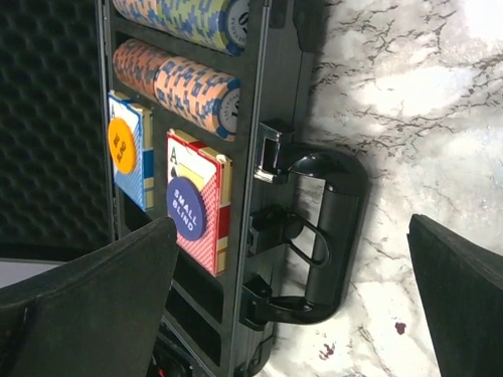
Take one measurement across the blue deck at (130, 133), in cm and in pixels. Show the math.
Real span ≈ 9.3 cm
Opposite edges: (129, 98), (132, 200)
Span in pixels = sqrt((132 - 129)^2 + (200 - 98)^2) = 102 px
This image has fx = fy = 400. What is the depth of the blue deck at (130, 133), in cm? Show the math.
Distance from the camera = focal length * real span / span in pixels = 400 * 9.3 / 102 = 36.5 cm
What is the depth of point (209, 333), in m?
0.36
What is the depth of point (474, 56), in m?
0.19
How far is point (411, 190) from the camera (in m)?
0.23
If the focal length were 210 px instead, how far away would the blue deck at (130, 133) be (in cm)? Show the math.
Distance from the camera = focal length * real span / span in pixels = 210 * 9.3 / 102 = 19.1 cm
